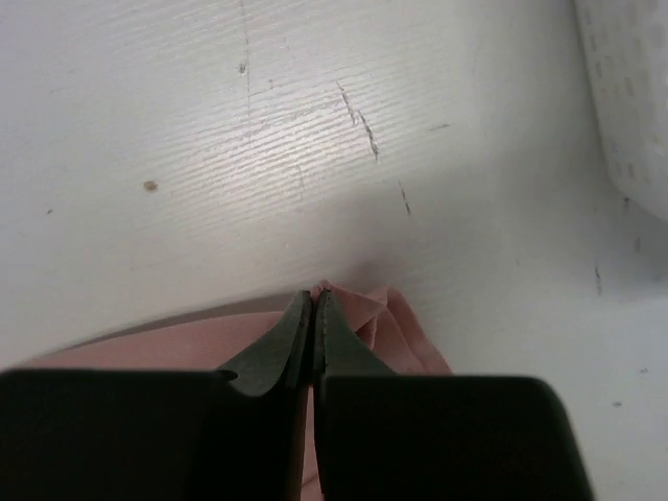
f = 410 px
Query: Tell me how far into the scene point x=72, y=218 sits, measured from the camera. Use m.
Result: 0.207 meters
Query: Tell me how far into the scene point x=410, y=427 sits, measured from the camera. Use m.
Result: 0.031 meters
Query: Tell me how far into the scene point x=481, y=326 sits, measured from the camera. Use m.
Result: 0.209 meters
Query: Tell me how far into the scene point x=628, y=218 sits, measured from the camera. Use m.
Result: 0.197 meters
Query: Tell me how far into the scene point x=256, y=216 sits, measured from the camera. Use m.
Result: 0.203 meters
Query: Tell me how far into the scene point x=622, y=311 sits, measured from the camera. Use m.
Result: 0.205 meters
